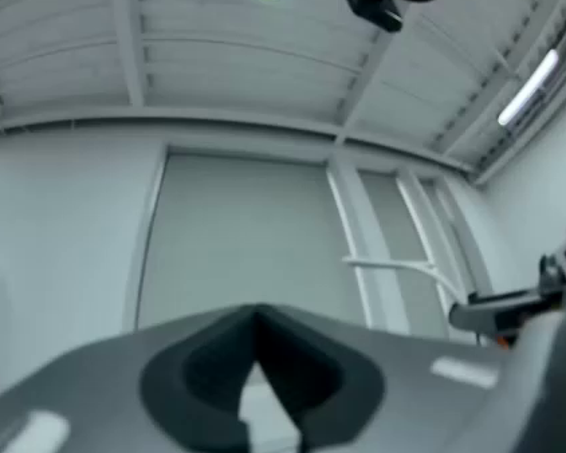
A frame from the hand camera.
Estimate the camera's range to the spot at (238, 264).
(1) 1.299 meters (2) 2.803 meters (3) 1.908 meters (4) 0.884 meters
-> 1
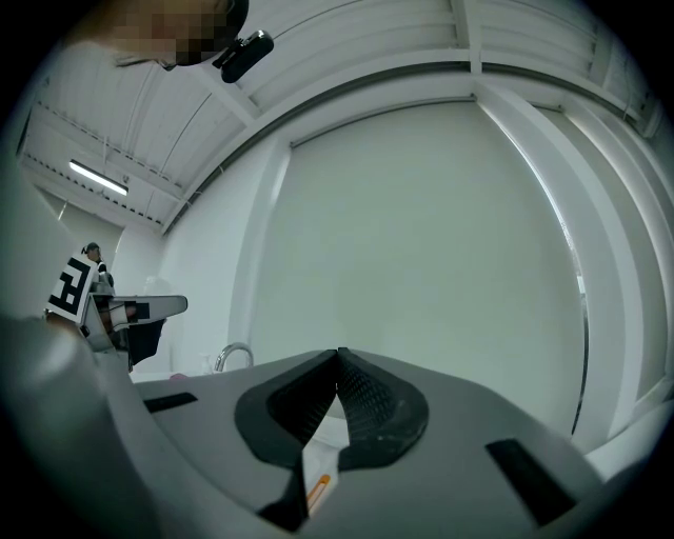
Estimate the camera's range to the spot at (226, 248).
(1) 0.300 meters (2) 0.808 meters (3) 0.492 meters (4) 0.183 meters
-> 2
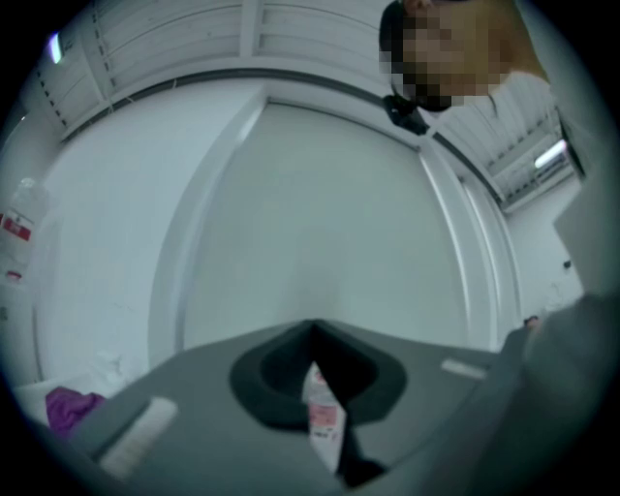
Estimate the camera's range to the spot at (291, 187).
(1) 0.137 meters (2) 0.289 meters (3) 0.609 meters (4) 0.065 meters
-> 3
